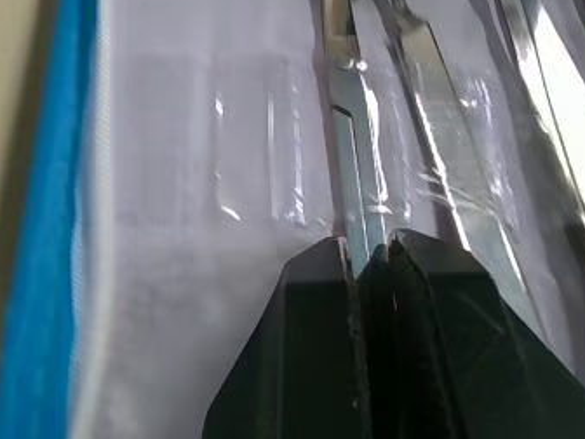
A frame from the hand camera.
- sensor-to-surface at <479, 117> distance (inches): 5.0
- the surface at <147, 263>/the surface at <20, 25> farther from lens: surface at <20, 25>
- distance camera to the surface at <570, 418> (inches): 2.4
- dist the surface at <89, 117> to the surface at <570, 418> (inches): 3.5
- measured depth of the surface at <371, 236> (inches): 4.5
